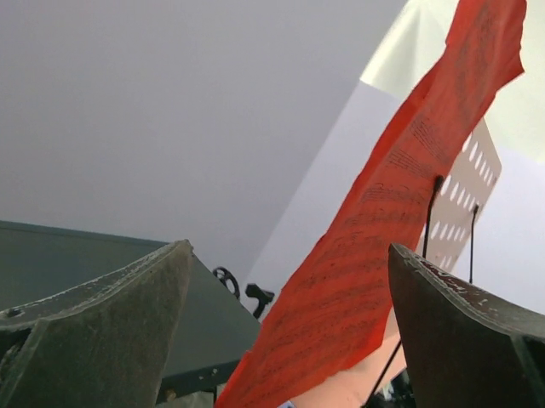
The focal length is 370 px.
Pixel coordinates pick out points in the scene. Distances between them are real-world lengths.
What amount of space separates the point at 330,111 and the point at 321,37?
0.834 feet

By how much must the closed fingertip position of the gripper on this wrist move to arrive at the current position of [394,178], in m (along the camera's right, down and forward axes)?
(0.062, -0.033, 0.053)

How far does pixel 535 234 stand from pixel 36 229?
0.996 meters

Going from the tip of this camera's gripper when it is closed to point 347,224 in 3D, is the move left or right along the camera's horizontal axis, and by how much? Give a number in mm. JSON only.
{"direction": "right", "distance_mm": 31}

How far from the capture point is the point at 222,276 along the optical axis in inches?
33.87

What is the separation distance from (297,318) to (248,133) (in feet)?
2.124

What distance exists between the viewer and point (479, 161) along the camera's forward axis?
38.7cm

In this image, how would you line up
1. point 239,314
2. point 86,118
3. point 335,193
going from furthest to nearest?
point 335,193
point 239,314
point 86,118

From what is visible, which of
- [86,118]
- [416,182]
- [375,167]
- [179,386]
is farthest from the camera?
[86,118]

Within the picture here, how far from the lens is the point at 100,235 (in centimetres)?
58.4

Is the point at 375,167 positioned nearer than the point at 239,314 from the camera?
Yes

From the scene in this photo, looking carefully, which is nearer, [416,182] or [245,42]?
[416,182]

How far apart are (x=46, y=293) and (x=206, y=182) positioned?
41.0 centimetres

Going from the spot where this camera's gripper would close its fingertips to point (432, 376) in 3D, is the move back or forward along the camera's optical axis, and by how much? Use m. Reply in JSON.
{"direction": "back", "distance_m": 0.055}

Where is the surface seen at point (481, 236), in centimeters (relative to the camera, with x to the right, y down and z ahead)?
(52.5, 8.2, 87.8)

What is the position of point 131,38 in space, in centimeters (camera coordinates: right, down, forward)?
(-18.8, -22.2, 50.8)

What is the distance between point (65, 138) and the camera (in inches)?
20.21

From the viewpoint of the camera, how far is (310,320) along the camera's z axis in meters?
0.211

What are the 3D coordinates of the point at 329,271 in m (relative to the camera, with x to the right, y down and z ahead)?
(0.031, 0.036, 0.194)

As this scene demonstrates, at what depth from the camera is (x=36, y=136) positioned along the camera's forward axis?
0.488 metres

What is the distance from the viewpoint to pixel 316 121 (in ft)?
3.320

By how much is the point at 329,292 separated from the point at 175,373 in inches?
10.09

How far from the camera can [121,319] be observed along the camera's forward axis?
0.312 ft

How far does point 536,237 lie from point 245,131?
72.9 centimetres

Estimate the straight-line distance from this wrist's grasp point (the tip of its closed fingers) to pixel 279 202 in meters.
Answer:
0.943

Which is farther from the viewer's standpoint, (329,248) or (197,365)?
(197,365)

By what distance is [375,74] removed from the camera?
1.077m
